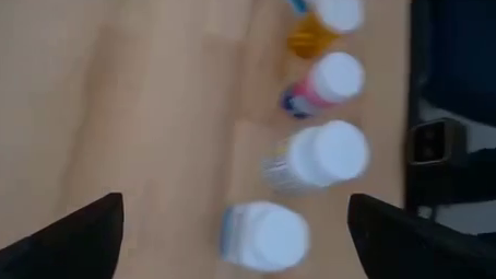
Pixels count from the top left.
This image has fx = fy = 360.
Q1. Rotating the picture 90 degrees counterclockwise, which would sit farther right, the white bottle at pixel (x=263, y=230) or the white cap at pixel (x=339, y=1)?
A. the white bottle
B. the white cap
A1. A

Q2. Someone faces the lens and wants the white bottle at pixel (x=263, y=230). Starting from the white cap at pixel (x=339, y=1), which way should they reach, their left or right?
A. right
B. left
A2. A

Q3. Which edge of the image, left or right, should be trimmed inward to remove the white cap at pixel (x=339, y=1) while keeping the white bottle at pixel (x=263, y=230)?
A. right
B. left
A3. A

